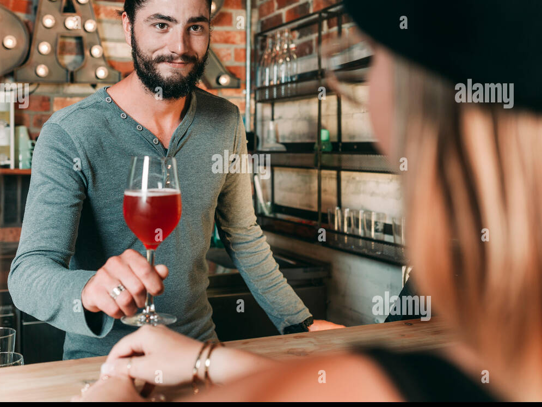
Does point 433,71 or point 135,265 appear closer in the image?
point 433,71

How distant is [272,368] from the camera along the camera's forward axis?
1.68 feet

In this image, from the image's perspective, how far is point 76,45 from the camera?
287 centimetres

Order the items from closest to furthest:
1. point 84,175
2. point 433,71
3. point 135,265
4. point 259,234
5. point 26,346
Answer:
point 433,71 < point 135,265 < point 84,175 < point 259,234 < point 26,346

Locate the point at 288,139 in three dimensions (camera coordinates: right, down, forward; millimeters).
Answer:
(93, -337, 3066)

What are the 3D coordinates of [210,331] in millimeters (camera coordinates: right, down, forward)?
(-157, 331, 1500)

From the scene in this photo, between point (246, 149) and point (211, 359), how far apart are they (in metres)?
0.96

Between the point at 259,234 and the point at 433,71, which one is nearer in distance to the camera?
the point at 433,71

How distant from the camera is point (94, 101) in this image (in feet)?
4.63

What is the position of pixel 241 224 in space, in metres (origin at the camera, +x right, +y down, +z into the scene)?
(-0.08, 0.06, 1.55)

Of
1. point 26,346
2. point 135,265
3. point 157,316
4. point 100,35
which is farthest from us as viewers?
point 100,35

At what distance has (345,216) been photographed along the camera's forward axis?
241 cm

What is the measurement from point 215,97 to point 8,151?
157 cm

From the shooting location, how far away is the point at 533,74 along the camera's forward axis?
421mm

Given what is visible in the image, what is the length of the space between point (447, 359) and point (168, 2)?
1251 mm

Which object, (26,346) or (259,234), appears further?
(26,346)

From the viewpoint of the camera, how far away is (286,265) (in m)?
2.50

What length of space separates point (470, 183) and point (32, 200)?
3.13 ft

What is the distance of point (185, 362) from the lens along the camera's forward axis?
773mm

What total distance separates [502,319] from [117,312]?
578mm

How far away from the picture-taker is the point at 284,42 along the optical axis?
9.02 ft

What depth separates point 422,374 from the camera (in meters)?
0.46

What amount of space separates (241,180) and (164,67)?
36cm
